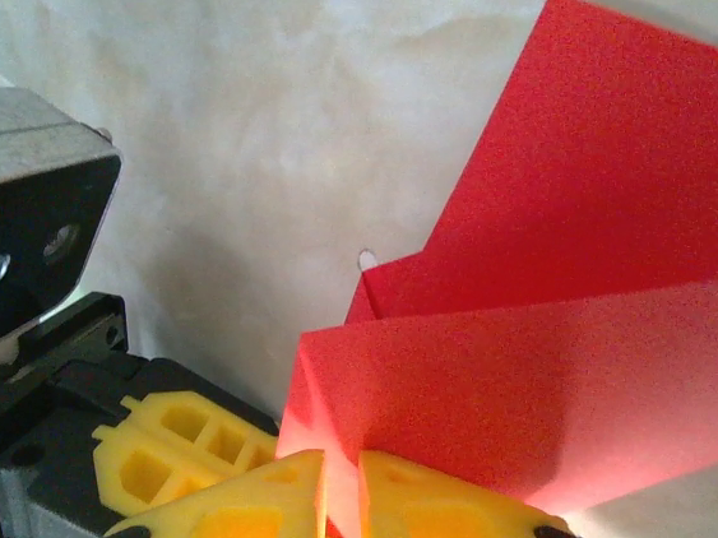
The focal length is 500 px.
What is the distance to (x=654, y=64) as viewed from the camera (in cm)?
7.0

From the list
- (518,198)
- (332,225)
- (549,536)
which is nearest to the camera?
(549,536)

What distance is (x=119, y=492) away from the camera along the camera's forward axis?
0.318ft

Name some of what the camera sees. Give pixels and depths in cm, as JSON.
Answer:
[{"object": "paper", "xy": [532, 395], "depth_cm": 7.0}]

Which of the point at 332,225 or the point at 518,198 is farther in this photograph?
the point at 332,225

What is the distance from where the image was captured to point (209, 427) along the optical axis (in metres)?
0.122

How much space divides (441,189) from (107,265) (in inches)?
5.23

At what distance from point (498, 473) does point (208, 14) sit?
117 millimetres

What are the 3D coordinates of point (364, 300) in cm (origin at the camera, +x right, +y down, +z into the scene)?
(0.1, 0.7, 11.1)

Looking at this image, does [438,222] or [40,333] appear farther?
[40,333]

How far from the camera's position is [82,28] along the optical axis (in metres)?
0.153

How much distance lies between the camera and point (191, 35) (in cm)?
12.5

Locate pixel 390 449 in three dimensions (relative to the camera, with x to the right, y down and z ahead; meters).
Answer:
(0.005, 0.029, 0.081)

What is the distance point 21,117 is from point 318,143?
55 millimetres

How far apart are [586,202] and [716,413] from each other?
3.4cm

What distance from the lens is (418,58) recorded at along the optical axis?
0.303ft

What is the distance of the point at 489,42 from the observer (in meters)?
0.085

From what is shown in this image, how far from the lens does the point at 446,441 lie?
0.077 meters
